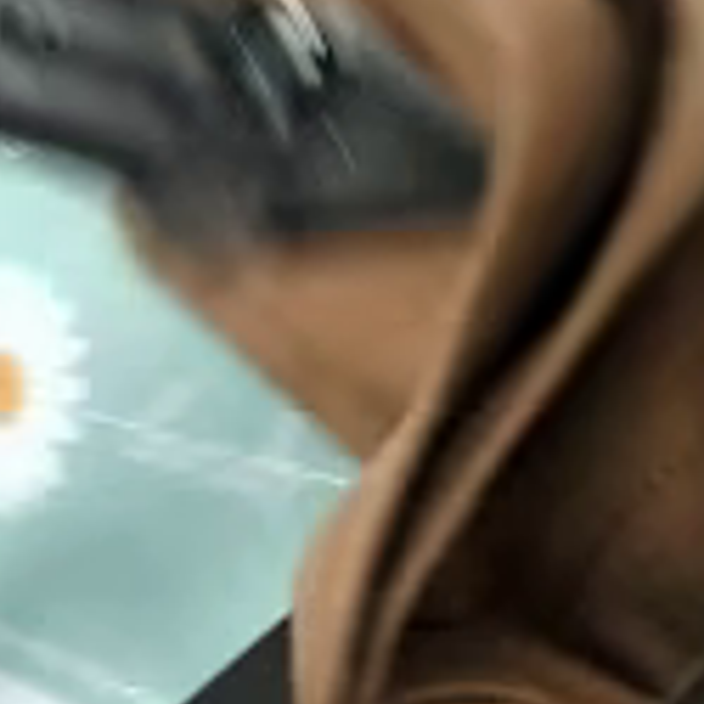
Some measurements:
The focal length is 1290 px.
Question: Guess how far the spot at pixel (177, 661) is from the lens. Tell me briefly.
Answer: It's roughly 538 millimeters from the lens.

Question: Tell me how far into the scene the spot at pixel (318, 504) sits, measured from the camera. Tell me briefly.
Answer: Its depth is about 499 millimeters.

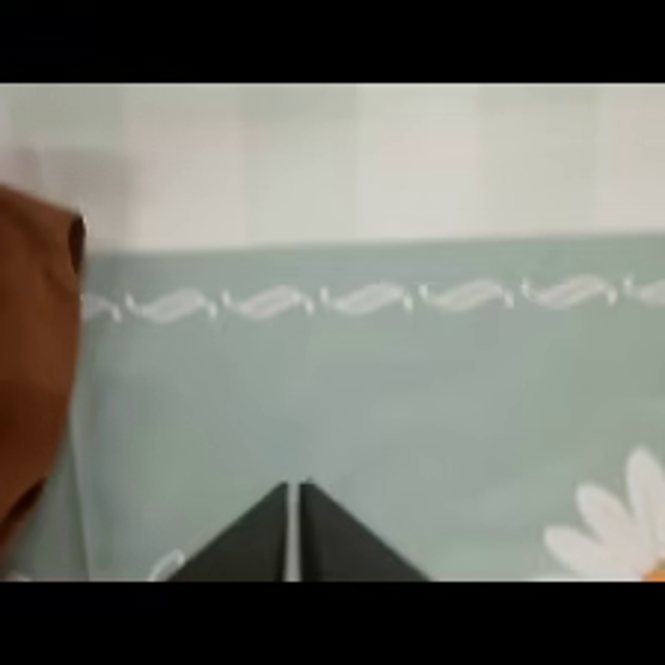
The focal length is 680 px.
Question: Guess how far the spot at pixel (31, 212) is from the lens. Tell me briefly.
Answer: It's roughly 255 millimeters from the lens.

Question: Tell me how far into the scene the spot at pixel (28, 345) sits, measured from the camera. Tell me briefly.
Answer: Its depth is about 269 millimeters.

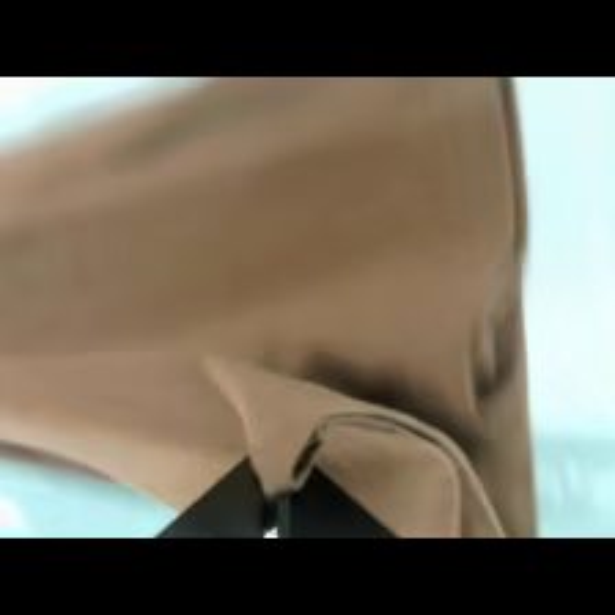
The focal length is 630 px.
Question: Guess how far the spot at pixel (336, 495) is from the lens. Tell me briefly.
Answer: It's roughly 154 millimeters from the lens.

Question: Tell me how far into the scene the spot at pixel (608, 231) sits, measured from the camera. Tell me briefly.
Answer: Its depth is about 186 millimeters.

